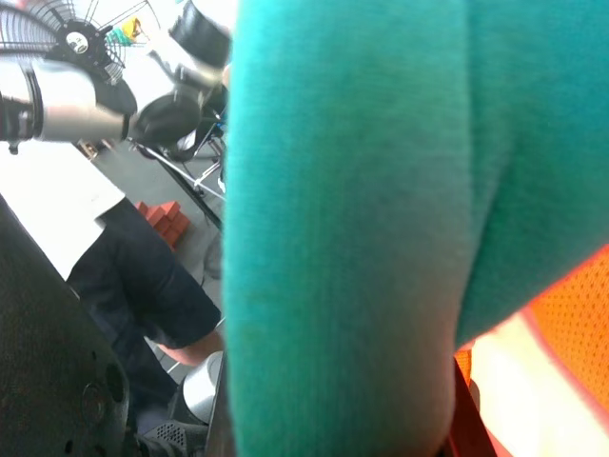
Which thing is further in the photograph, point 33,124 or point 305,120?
point 33,124

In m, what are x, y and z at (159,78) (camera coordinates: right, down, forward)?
(-0.125, -0.134, 0.334)

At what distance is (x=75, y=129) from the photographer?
0.311m

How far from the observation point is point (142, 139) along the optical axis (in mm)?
352

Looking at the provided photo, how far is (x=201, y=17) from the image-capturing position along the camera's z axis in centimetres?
31.0

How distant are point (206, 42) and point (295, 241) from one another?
1.060ft

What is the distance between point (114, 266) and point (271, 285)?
2.618 ft

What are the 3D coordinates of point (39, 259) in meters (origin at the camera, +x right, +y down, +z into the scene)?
(-0.147, 0.018, 0.210)

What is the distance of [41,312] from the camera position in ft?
0.644

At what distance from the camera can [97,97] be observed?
31.1cm

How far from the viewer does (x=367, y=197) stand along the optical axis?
0.176 ft

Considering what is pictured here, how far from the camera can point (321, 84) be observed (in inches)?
2.10

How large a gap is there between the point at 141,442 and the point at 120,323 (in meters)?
0.522

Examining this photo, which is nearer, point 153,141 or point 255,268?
point 255,268

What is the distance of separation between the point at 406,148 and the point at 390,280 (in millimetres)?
19

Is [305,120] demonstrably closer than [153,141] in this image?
Yes

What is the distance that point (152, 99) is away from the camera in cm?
33.6

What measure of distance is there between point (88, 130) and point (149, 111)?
55mm

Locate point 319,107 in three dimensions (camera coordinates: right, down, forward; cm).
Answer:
(0.3, -1.7, 5.4)

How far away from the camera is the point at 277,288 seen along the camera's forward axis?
0.054m
